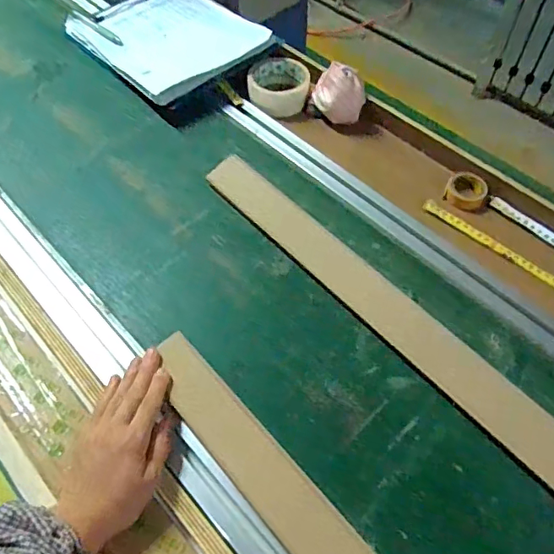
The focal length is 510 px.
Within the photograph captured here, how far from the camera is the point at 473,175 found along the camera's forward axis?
678 millimetres

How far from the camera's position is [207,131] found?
734 mm

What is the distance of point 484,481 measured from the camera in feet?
1.504

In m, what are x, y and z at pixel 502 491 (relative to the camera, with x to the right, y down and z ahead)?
(0.199, 0.190, 0.452)

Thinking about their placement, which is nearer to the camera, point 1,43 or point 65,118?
point 65,118

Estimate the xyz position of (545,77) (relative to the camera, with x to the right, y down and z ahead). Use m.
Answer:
(1.098, -0.818, 2.092)

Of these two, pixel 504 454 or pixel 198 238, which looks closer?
pixel 504 454

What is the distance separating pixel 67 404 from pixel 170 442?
0.123 m

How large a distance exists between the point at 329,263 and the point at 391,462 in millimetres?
221

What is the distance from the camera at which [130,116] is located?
2.467 feet

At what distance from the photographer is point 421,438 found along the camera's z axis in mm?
482

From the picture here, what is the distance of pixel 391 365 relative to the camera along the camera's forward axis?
1.702 feet

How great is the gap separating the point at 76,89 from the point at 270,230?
0.413 m

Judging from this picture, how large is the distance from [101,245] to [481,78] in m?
2.236

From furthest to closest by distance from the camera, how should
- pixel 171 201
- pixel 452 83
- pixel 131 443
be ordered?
pixel 452 83 > pixel 171 201 > pixel 131 443

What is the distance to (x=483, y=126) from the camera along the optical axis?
2514 mm

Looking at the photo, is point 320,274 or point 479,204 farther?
point 479,204

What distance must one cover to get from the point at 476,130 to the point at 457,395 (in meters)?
2.372

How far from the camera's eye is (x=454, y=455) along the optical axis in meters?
0.473

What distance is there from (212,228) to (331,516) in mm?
350

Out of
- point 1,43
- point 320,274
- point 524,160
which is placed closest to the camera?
point 320,274

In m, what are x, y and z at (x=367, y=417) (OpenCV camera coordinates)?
(0.088, 0.137, 0.496)

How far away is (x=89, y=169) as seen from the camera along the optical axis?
70.4 cm
